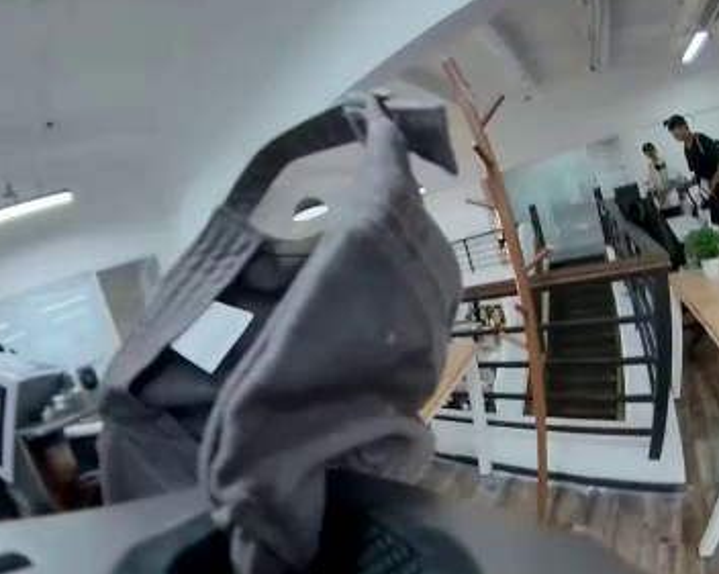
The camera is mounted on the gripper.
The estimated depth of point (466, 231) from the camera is 23.7 feet.
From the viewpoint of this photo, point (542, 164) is 21.4 feet away.
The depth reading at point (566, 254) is 21.2 feet.
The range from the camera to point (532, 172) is 22.0 feet.
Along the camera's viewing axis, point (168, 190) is 11.8 feet out.
